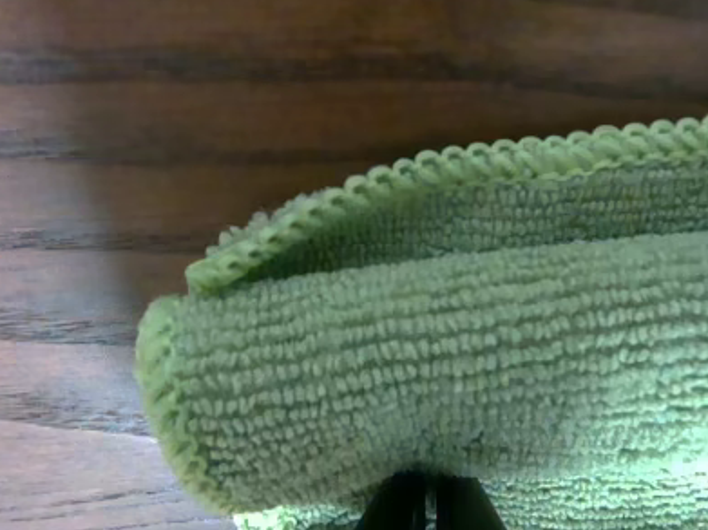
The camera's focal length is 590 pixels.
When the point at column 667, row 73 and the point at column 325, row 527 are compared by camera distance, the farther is the point at column 325, row 527.
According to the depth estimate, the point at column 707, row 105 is 6.6 cm from the camera.
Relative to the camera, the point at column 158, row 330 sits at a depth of 7.1 cm.
